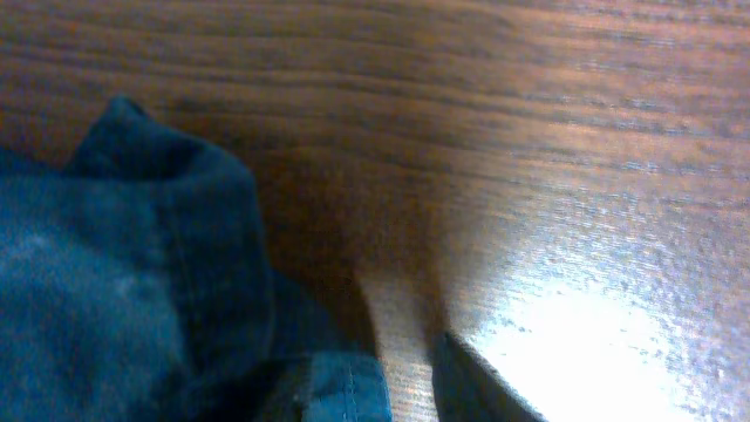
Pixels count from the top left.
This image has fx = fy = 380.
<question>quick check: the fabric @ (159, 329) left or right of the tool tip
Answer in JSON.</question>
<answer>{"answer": "left"}</answer>
